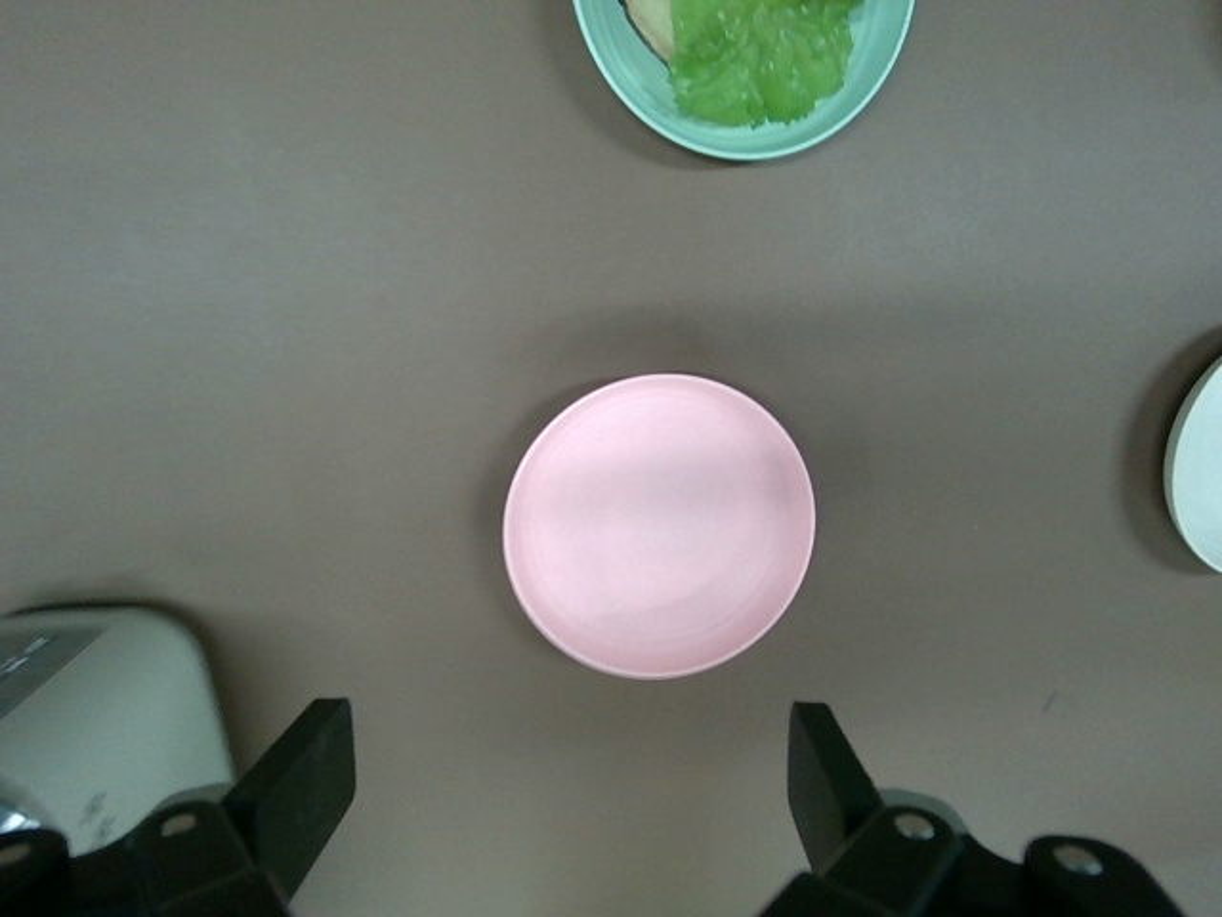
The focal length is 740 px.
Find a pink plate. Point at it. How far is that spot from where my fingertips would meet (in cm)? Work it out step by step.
Where the fingertips would meet: at (570, 746), depth: about 16.4 cm
Pink plate: at (659, 511), depth: about 48.9 cm
Ahead = object depth - fingertip depth = 48.9 - 16.4 = 32.5 cm
Right of the fingertips: about 3.8 cm
Down from the fingertips: about -3.3 cm
Total distance = sqrt(ahead^2 + right^2 + down^2) = sqrt(32.5^2 + 3.8^2 + (-3.3)^2) = 32.9 cm
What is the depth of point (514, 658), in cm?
50.2
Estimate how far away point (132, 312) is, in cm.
41.4
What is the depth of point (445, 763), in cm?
51.3
